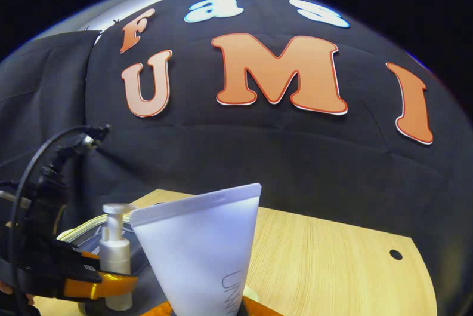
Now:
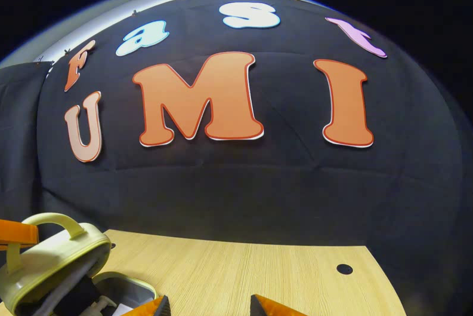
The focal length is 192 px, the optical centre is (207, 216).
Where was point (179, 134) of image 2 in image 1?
[262, 97]
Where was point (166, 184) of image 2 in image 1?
[240, 146]
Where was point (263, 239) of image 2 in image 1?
[326, 215]
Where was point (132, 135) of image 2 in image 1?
[207, 92]
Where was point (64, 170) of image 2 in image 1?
[115, 126]
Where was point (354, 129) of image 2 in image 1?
[419, 127]
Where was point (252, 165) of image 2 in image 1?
[331, 139]
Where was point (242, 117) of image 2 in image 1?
[328, 94]
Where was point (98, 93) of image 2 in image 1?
[169, 52]
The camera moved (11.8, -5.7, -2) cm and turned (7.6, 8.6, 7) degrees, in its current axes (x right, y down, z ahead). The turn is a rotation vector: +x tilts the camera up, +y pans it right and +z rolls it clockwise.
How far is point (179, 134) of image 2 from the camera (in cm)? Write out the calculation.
Match in image 1: (262, 97)
Lens distortion: too large to triangulate
Depth ≈ 47.9 cm
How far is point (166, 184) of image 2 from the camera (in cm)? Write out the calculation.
Match in image 1: (240, 146)
Lens distortion: too large to triangulate
Depth ≈ 58.0 cm
